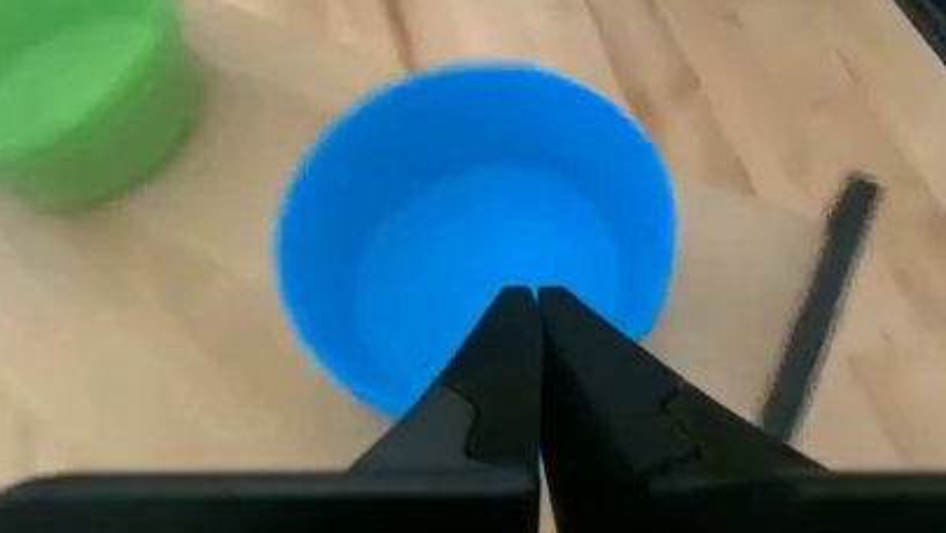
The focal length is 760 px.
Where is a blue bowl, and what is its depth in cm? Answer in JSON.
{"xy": [482, 185], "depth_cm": 27.1}
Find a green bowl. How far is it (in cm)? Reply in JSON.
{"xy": [36, 85], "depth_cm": 33.1}
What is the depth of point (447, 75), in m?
0.26
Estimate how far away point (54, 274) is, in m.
0.31
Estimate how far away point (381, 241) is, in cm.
26.3
